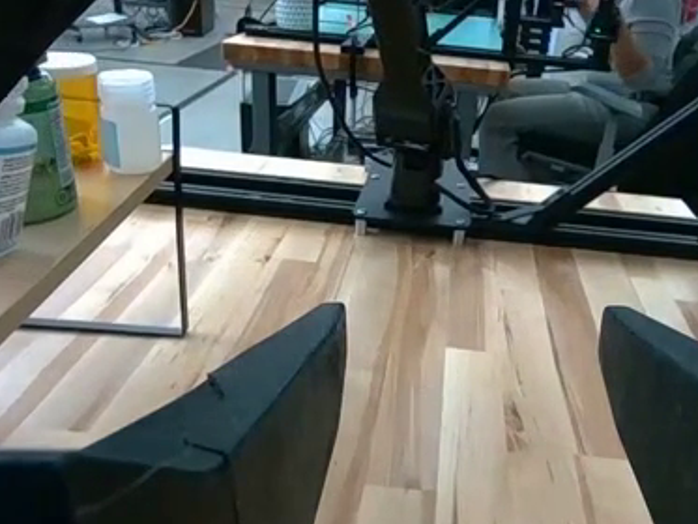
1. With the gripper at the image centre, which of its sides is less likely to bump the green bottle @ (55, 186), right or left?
Right
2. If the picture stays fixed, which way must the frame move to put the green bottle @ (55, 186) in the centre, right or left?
Left
